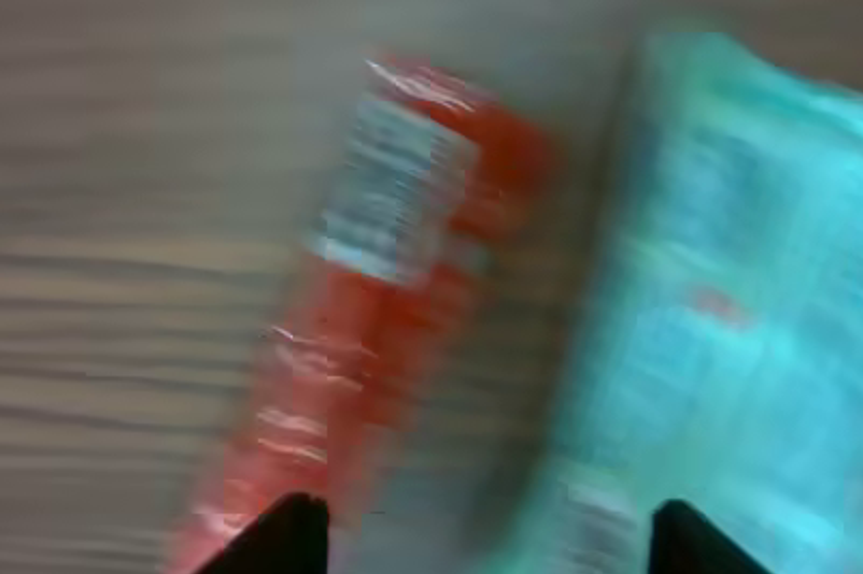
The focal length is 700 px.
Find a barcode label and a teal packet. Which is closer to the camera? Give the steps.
Barcode label: at (409, 160), depth: about 14.6 cm
Teal packet: at (840, 248), depth: about 11.9 cm
Comparison: 11.9 < 14.6
Closer to the camera: teal packet
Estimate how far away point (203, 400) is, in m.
0.15
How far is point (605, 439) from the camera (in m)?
0.14
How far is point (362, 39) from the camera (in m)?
0.14
